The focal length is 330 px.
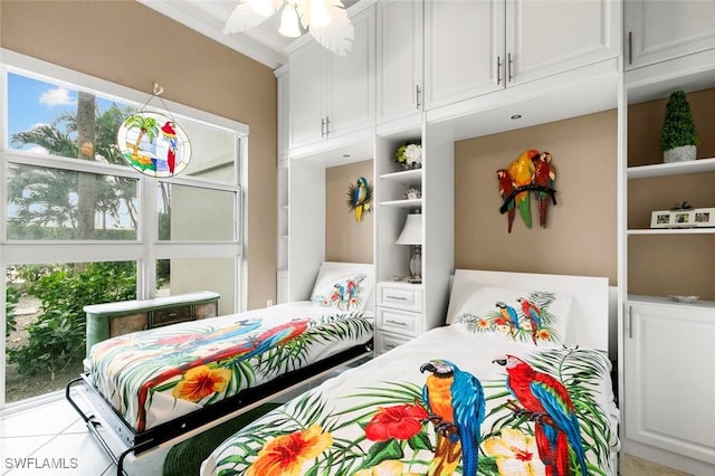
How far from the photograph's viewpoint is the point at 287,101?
3.82 m

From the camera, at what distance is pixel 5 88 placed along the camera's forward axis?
2309 millimetres

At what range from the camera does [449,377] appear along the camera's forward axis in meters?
1.43

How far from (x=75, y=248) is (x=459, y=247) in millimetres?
3012

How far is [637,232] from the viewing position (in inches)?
68.1

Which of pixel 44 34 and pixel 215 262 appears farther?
pixel 215 262

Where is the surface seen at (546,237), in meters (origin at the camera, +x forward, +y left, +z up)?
(2.25, -1.30, 0.00)

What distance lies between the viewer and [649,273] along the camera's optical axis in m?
1.94

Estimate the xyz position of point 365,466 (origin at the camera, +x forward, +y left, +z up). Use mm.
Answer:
(940, -24, -656)

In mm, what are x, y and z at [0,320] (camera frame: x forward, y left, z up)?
(2266, 2468, -568)

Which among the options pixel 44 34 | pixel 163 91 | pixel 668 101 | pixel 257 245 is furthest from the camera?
pixel 257 245

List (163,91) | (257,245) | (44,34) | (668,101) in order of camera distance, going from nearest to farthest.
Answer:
(668,101)
(44,34)
(163,91)
(257,245)

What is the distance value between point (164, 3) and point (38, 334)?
9.61 ft

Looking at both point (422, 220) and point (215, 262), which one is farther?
point (215, 262)

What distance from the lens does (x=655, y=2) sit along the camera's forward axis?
1.70 m

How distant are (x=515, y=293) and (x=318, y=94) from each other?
2.32m

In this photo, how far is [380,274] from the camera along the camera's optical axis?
2582mm

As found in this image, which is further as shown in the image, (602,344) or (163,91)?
(163,91)

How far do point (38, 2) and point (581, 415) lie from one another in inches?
157

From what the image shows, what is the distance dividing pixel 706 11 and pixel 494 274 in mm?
1712

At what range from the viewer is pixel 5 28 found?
2.20m

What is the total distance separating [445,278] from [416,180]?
0.84 metres

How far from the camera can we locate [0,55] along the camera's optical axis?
2176 mm
